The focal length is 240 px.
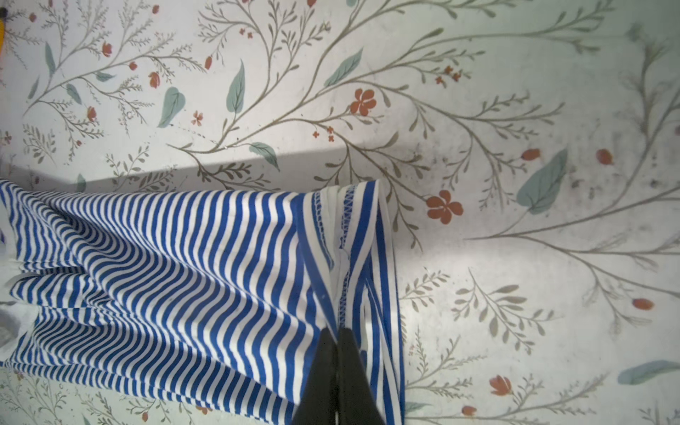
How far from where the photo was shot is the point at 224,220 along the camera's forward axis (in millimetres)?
158

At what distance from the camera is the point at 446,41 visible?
0.129 meters

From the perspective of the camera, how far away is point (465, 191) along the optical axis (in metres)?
0.134

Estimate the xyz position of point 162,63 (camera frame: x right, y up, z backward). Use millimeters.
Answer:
(-135, 103, -182)

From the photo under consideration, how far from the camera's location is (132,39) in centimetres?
18.7

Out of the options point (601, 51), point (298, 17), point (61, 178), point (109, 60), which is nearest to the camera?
point (601, 51)

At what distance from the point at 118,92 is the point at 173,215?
11.9 centimetres

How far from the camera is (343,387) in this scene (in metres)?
0.064

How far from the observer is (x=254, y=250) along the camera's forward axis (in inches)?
6.07

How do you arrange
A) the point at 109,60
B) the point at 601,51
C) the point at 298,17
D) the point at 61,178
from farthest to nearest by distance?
the point at 61,178 > the point at 109,60 > the point at 298,17 > the point at 601,51

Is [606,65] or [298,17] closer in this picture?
[606,65]

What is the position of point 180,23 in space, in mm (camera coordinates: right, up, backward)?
(-116, 126, -174)

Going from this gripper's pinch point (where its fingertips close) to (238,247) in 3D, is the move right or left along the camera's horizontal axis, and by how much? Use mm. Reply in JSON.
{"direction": "left", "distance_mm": 65}

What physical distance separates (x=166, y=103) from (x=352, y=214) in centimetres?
17.3

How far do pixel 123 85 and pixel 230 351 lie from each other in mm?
215

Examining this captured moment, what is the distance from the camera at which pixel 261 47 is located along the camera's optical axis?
159 millimetres

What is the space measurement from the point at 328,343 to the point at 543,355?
0.132 metres

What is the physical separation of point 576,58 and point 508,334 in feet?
0.456

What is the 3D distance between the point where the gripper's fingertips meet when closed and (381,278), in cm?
5.1

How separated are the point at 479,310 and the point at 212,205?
0.178 m

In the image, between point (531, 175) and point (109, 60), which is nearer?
point (531, 175)

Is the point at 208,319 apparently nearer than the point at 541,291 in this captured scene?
No

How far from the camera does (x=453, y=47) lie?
12.9cm

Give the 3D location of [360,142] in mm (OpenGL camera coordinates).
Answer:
(14, 38, -148)

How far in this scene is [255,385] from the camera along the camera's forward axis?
17.2 centimetres

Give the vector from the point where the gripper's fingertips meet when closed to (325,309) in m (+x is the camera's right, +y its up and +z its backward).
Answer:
(-0.004, 0.011, -0.004)

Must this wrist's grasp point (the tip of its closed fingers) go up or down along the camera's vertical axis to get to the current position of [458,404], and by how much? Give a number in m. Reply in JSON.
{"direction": "down", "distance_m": 0.065}
